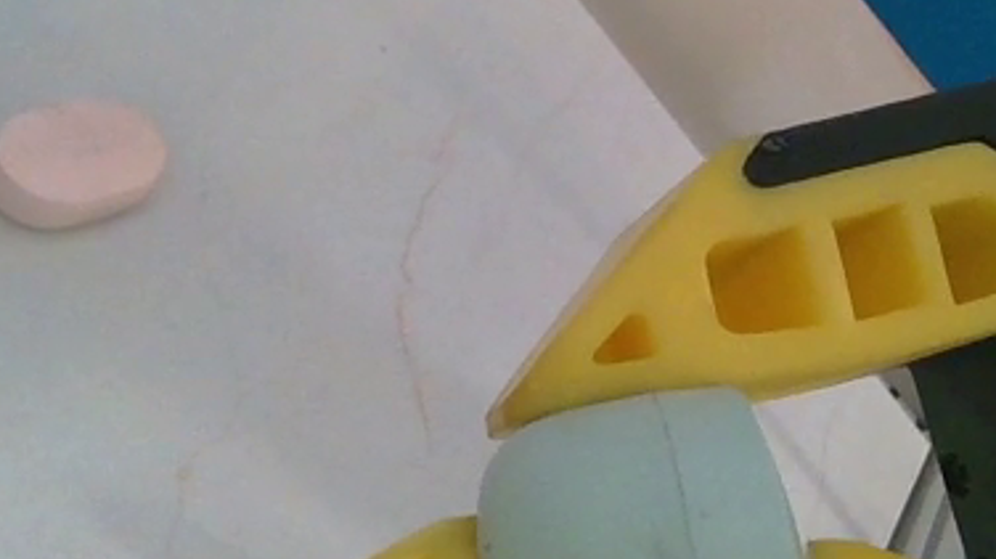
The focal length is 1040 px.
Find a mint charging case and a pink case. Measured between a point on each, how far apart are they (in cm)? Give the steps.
Mint charging case: at (631, 486), depth ≈ 8.3 cm
Pink case: at (80, 162), depth ≈ 37.2 cm
Gap in the image plane ≈ 20.6 cm
Depth gap = 37.2 − 8.3 = 28.9 cm
Straight-line distance = √(gap in the image plane² + depth gap²) = √(20.6² + 28.9²) = 35.5 cm
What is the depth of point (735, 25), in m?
0.739
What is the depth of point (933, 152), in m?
0.111
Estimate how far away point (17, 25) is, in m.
0.409
